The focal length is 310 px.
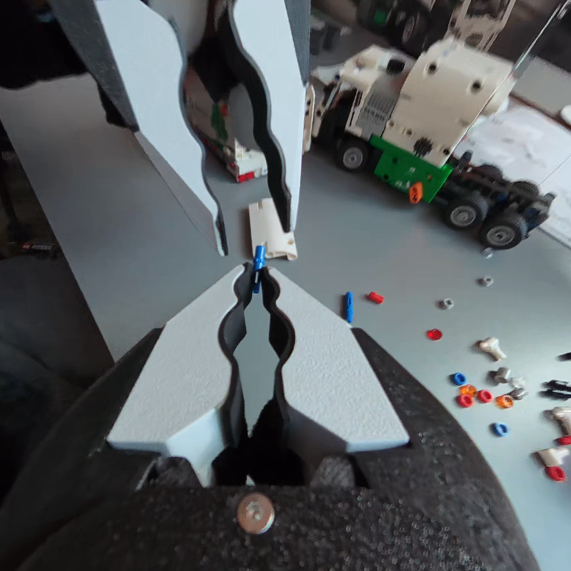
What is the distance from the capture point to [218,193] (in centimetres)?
26.7

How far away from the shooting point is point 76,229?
0.22 m

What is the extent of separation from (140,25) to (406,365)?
219 millimetres

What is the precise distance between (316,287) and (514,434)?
149mm

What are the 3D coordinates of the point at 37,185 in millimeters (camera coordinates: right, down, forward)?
(-203, -81, 236)

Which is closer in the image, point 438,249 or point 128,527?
point 128,527

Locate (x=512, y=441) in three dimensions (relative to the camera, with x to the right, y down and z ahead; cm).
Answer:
(13.3, 9.3, 19.0)

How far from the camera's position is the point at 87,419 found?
0.208ft

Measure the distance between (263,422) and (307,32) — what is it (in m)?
0.19

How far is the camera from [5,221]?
1036 mm

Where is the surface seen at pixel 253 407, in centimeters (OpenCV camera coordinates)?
(-1.9, 7.1, 17.3)

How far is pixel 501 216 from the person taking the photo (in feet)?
0.87

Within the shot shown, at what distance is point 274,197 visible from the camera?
0.16 metres

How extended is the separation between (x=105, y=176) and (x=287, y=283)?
0.23m

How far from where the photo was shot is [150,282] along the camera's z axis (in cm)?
20.6

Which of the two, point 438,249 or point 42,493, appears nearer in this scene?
point 42,493

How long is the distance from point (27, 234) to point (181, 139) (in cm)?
128.1

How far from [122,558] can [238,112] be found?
0.19m

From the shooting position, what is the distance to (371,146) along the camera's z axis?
0.953 feet

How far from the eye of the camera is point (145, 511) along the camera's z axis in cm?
4.6
